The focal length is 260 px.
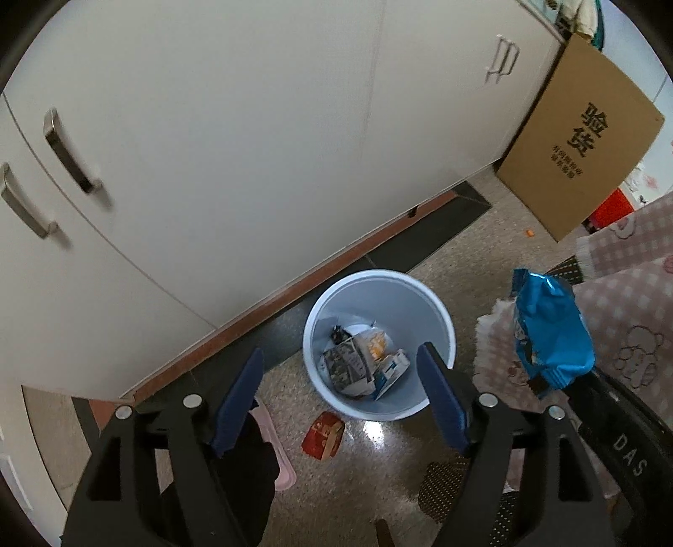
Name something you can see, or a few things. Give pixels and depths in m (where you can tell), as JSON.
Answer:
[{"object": "speckled floor", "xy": [378, 483], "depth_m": 0.494}, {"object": "white bin", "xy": [437, 311], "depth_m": 0.419}, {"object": "red packet", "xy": [322, 434], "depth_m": 0.510}, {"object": "cardboard box", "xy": [580, 139]}]

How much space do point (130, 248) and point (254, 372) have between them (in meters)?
0.269

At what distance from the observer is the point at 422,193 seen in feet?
2.275

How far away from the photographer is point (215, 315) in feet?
1.671

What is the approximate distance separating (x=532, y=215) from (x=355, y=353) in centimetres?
99.6

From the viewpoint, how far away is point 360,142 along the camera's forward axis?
36.4 cm

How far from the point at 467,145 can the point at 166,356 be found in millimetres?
965

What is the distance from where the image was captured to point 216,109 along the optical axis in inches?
7.38

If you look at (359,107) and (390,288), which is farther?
(390,288)

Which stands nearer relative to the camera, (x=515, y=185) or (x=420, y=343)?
(x=420, y=343)

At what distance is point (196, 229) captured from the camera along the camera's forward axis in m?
0.300

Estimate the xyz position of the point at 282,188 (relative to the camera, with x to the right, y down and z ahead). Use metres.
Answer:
(-0.080, -0.132, 0.348)

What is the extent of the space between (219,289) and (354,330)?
32.5 centimetres

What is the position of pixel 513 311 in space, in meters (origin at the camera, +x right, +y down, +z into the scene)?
(0.234, 0.040, 0.288)

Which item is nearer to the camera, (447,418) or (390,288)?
(447,418)

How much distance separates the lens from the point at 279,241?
17.99 inches

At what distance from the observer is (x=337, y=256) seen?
0.691 metres

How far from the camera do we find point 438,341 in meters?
0.424
